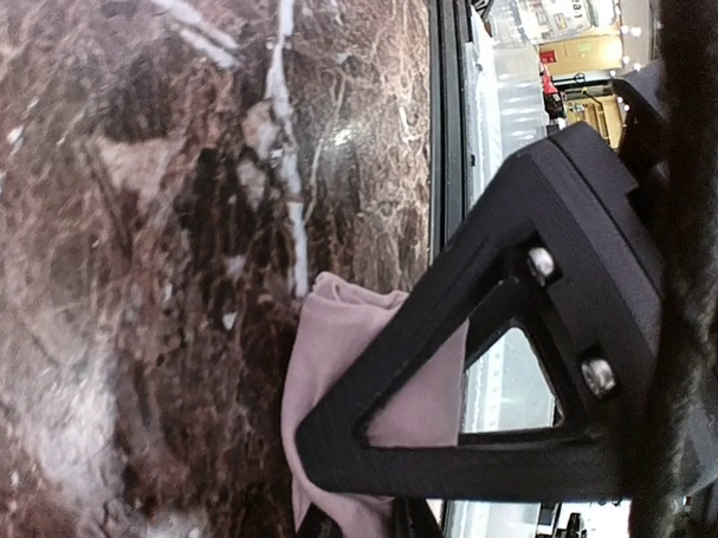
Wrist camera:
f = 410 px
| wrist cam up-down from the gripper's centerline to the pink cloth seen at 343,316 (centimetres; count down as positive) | -4 |
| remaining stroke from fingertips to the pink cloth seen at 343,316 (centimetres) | 2 |
